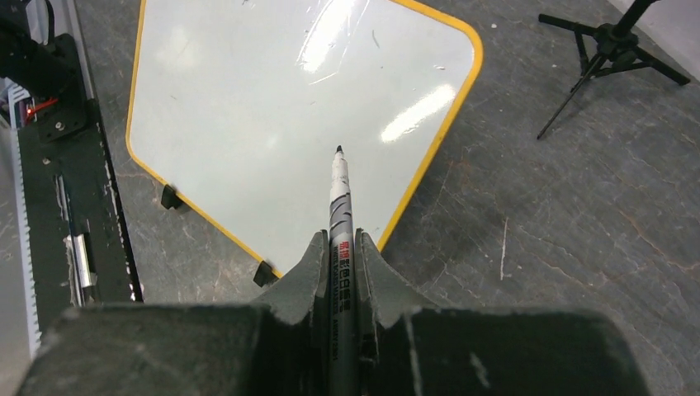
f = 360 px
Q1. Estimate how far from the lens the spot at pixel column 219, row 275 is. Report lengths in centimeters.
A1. 40.7 cm

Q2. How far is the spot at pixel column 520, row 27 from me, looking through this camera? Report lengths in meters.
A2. 0.479 m

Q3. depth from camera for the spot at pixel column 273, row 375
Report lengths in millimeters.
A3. 34 mm

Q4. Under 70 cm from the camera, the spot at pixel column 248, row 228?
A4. Yes

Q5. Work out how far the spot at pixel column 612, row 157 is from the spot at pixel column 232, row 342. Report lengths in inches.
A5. 19.2 in

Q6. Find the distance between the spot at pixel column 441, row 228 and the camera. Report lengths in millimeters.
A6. 396 mm

